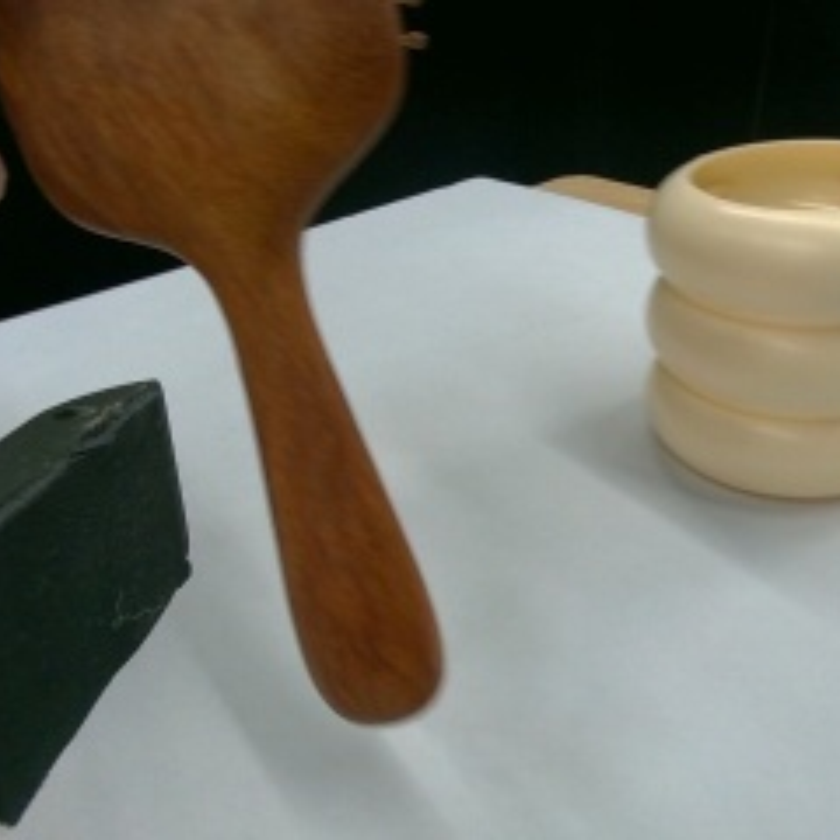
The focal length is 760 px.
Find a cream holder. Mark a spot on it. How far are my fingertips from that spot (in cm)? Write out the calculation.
Where the fingertips would meet: at (562, 478), depth ~ 11.2 cm
Cream holder: at (817, 236), depth ~ 21.1 cm
Ahead = object depth - fingertip depth = 21.1 - 11.2 = 9.9 cm
Right of the fingertips ~ 7.9 cm
Down from the fingertips ~ -6.0 cm
Straight-line distance = sqrt(ahead**2 + right**2 + down**2) = sqrt(9.9**2 + 7.9**2 + (-6.0)**2) = 14.0 cm
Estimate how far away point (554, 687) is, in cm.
20.7
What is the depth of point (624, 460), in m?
0.291
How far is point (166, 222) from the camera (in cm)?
14.3
